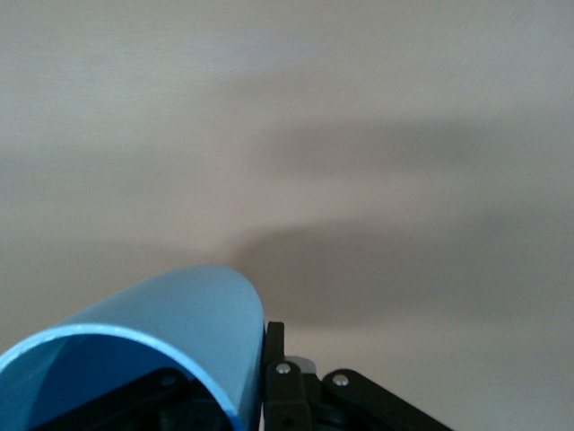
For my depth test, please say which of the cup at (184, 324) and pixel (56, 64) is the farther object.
Pixel (56, 64) is further.
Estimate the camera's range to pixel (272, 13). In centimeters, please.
It's roughly 19.0cm from the lens.
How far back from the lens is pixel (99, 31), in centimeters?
Around 19.3cm.
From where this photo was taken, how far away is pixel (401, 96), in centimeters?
20.2cm from the camera.
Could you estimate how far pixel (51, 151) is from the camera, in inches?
I'd estimate 8.4in.
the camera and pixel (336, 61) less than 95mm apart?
no
